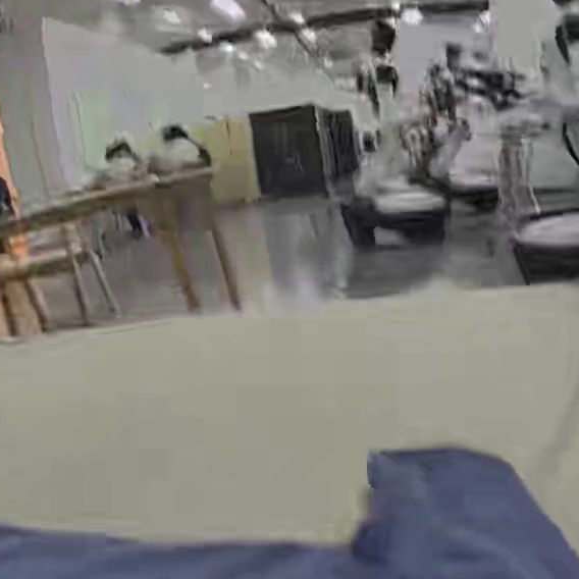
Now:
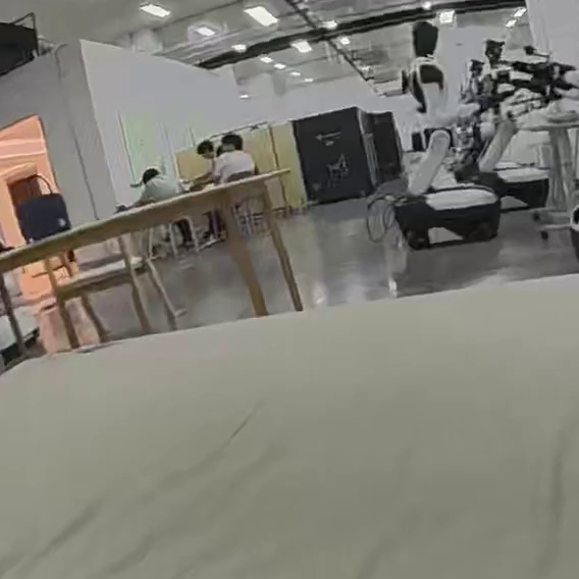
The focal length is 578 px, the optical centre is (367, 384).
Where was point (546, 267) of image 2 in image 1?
[488, 276]
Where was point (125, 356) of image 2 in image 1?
[48, 351]
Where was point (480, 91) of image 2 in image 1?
[436, 95]
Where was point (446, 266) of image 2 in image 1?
[392, 269]
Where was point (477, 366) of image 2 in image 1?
[382, 382]
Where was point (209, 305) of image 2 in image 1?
[152, 296]
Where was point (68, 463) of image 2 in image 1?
out of view
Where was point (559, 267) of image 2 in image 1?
[499, 277]
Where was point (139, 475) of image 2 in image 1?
[39, 479]
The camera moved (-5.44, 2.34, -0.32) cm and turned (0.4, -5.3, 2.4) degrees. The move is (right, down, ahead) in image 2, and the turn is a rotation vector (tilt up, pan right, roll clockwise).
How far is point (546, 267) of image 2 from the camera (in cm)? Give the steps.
Match in image 1: (488, 276)
Lens distortion: too large to triangulate
Estimated depth ≈ 289.1 cm
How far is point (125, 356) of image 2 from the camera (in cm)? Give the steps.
Match in image 1: (48, 351)
Lens distortion: too large to triangulate
Estimated depth ≈ 117.5 cm
